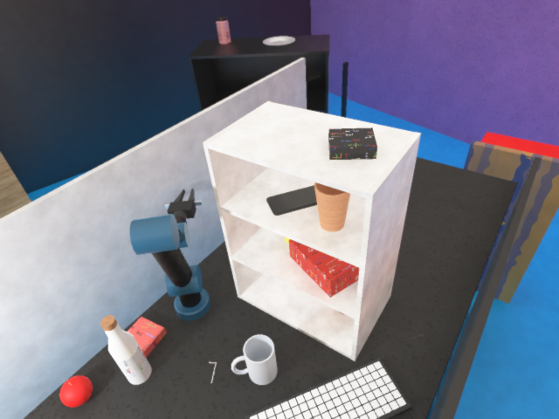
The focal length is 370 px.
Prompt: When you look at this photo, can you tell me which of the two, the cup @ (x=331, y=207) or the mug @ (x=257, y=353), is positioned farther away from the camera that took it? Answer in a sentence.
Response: That's the mug.

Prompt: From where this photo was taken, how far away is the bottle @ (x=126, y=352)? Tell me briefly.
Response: 34 in, roughly.

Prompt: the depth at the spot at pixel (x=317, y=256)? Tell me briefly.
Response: Roughly 35 in from the viewpoint.

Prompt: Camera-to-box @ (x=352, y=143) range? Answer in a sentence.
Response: It's 27 in away.

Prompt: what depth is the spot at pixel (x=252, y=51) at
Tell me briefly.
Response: Close to 74 in.

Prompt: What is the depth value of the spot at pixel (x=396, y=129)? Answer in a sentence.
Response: It's about 31 in away.

